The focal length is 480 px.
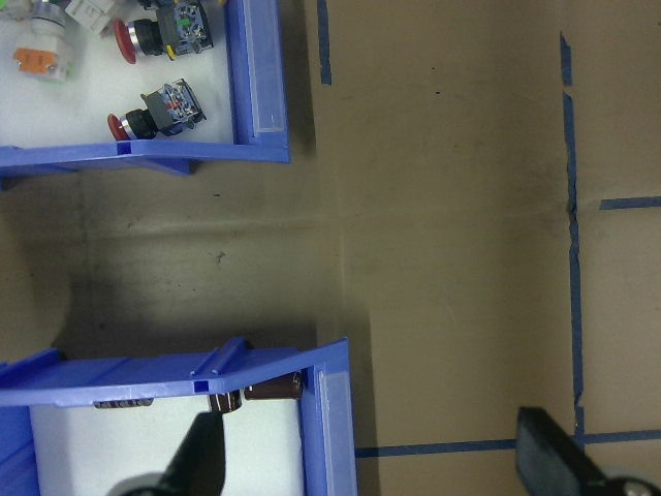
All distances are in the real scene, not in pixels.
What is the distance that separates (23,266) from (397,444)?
1.373ft

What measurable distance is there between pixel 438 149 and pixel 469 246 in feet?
0.332

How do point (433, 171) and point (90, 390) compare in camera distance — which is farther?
point (433, 171)

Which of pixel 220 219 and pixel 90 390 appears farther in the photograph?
pixel 220 219

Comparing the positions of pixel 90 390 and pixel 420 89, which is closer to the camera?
pixel 90 390

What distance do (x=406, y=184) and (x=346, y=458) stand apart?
0.857ft

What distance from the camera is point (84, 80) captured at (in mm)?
456

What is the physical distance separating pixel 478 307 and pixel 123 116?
14.99 inches

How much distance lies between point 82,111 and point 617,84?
0.521 meters

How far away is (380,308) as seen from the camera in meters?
0.480

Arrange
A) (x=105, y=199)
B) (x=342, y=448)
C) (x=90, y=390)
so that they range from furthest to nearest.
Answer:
(x=105, y=199) → (x=342, y=448) → (x=90, y=390)

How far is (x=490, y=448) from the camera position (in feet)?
1.597

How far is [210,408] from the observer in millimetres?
442

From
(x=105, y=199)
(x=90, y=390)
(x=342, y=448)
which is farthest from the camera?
(x=105, y=199)

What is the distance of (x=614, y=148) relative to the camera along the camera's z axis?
471 mm

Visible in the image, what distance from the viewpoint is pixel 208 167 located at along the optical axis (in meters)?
0.473

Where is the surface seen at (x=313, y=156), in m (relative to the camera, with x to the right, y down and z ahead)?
(-0.021, -0.090, 0.472)

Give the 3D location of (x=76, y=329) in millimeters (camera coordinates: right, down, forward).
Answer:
(-260, 83, 482)

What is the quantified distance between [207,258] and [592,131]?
0.402 meters

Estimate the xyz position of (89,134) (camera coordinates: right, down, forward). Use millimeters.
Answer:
(-236, -108, 459)

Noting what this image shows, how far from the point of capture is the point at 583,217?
474 mm

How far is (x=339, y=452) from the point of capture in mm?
420

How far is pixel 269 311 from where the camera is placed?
1.575 ft
